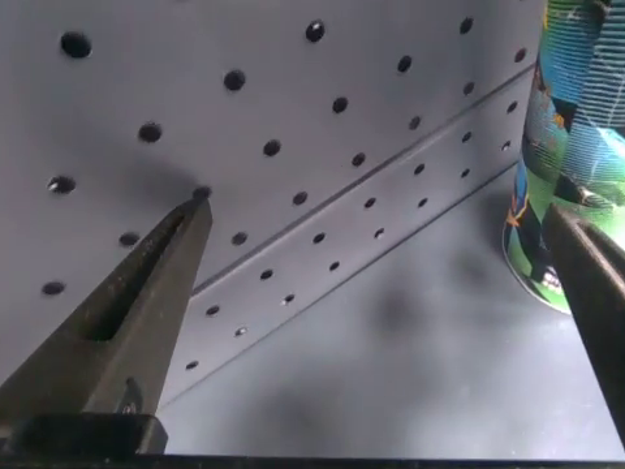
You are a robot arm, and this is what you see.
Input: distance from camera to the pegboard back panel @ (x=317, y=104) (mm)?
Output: 125 mm
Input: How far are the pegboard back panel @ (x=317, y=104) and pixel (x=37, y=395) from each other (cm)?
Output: 9.5 cm
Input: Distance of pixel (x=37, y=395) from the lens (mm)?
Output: 71 mm
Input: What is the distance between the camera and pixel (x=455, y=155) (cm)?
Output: 17.4 cm
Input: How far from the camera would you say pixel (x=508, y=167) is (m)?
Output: 0.203 m
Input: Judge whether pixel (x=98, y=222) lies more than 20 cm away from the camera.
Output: Nope
